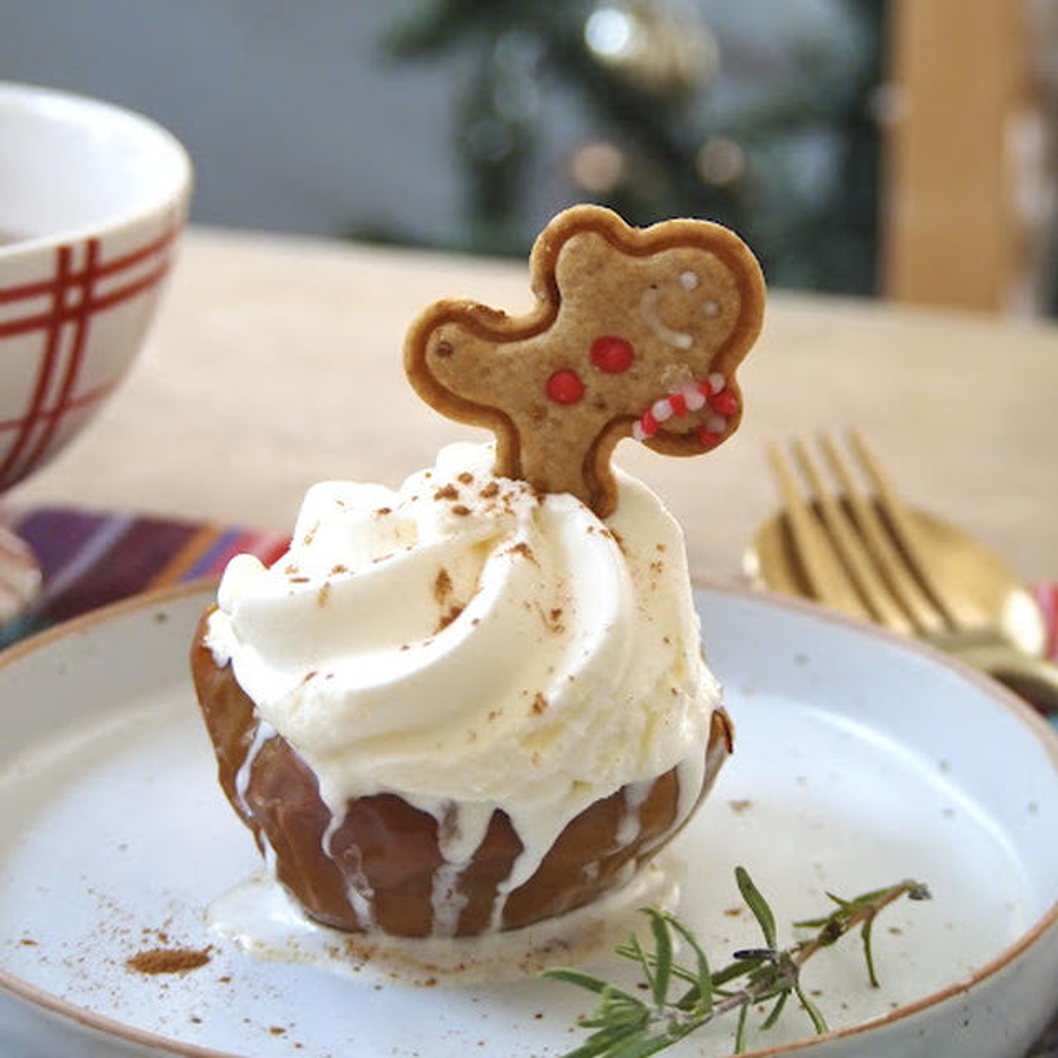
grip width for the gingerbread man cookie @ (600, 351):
41 mm
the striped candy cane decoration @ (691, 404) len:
16 mm
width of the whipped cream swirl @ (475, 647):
70 mm
